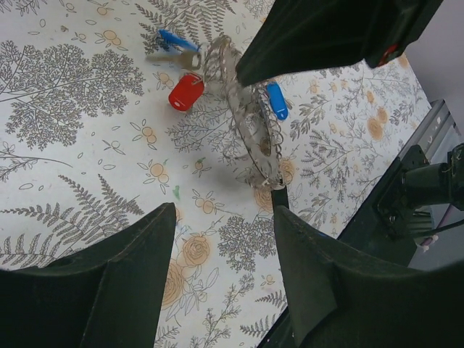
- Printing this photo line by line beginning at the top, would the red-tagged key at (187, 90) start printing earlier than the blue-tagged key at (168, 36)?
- No.
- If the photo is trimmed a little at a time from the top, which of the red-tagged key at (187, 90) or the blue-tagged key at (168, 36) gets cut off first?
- The blue-tagged key.
